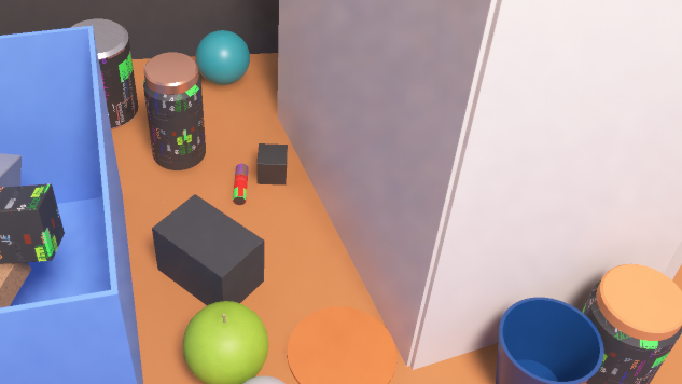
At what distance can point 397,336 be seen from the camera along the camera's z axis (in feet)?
2.497

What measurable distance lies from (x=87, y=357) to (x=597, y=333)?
41.2 cm

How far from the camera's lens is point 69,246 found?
0.818 metres

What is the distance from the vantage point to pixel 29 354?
0.543 metres

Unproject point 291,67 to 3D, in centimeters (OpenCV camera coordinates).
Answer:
(-5.3, -13.4, 87.5)

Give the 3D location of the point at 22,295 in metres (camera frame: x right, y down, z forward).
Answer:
(-0.306, 0.099, 0.774)

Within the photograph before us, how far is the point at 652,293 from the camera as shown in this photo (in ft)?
2.311

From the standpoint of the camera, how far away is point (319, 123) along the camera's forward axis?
0.829 m

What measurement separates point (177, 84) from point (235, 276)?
0.208m

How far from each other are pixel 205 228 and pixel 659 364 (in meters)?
0.416

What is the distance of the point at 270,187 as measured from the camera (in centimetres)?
89.8

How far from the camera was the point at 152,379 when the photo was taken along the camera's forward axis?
0.727 m

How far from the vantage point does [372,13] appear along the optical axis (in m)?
0.636

